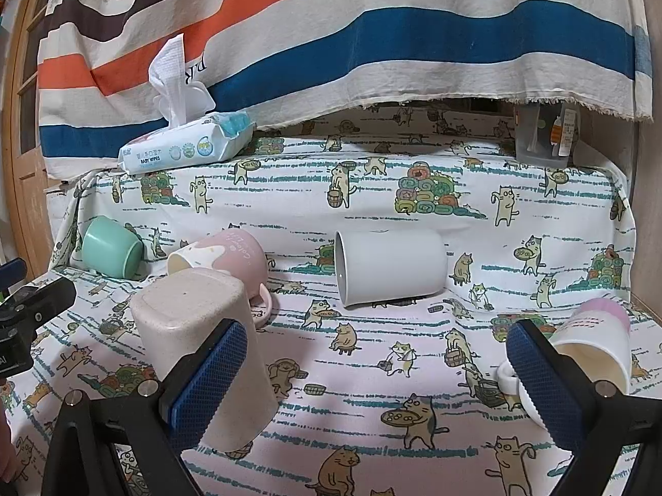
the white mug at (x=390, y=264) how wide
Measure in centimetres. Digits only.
7.3
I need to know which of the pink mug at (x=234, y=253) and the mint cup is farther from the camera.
mint cup
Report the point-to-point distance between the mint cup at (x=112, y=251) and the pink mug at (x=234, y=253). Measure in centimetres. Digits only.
27.5
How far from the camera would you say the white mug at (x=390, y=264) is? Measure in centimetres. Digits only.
31.3
